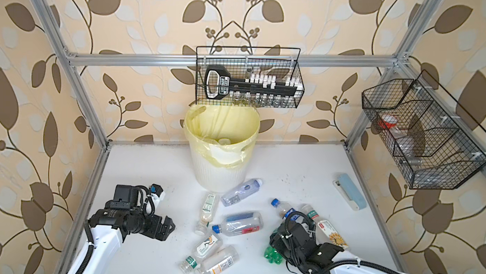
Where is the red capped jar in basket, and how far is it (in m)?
(389, 121), 0.820 m
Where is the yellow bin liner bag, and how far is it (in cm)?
(225, 135), 108.3 cm
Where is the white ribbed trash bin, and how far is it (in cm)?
(218, 167), 88.0 cm
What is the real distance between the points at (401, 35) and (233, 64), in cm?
57.0
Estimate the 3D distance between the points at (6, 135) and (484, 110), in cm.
123.9
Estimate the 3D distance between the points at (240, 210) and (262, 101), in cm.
41.2
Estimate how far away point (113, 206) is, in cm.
63.9
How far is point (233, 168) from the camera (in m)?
0.885
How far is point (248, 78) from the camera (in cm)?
83.3
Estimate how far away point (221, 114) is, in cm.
101.7
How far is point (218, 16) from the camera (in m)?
0.835
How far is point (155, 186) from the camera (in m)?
0.753
